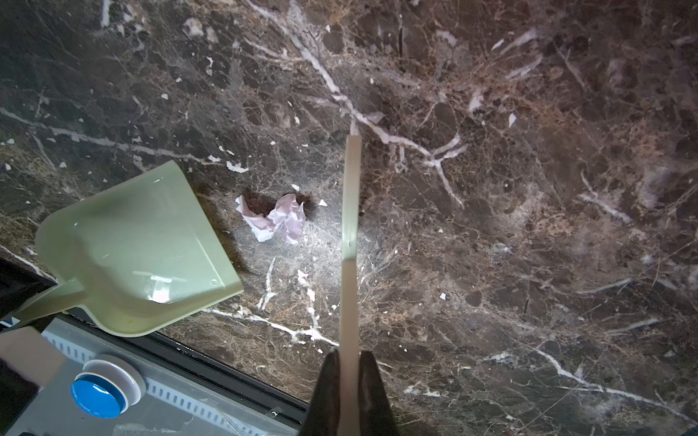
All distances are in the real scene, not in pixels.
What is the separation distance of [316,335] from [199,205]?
0.605 feet

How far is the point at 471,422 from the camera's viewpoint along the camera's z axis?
0.308m

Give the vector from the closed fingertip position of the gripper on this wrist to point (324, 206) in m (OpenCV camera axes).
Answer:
(-0.019, -0.068, 0.137)

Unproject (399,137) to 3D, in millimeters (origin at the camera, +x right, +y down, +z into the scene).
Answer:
(44, -68, 201)

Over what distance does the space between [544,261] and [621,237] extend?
0.059m

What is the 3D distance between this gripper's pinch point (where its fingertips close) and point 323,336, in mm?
208

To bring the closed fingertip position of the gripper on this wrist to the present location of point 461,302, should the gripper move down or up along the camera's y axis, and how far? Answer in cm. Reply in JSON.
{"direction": "down", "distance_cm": 2.1}

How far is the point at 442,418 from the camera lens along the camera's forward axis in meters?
0.312

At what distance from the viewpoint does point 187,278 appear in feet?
0.877

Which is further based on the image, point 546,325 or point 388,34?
point 546,325

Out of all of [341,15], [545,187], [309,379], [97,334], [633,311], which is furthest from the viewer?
[97,334]

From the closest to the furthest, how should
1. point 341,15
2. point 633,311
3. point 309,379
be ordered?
point 341,15 < point 633,311 < point 309,379

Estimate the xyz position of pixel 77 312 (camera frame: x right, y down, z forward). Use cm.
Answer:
(-36.3, 10.8, 33.0)

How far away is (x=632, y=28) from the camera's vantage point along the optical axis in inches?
6.30

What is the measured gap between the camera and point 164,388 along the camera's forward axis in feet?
1.179

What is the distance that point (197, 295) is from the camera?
27.4 cm

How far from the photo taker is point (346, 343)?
0.302 ft

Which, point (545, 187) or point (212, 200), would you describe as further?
point (212, 200)

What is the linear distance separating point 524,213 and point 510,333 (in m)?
0.125

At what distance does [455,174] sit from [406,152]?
4.5 cm

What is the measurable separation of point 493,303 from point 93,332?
0.511 meters

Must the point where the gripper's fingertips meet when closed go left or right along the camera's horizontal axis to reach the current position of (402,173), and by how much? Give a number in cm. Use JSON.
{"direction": "right", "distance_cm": 5.0}

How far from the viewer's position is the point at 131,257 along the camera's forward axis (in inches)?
9.96

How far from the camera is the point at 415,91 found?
0.617 ft

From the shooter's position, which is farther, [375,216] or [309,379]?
[309,379]

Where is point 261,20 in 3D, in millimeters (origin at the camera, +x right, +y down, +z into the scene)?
(-64, -145, 184)

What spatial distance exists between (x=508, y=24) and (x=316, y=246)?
0.220m
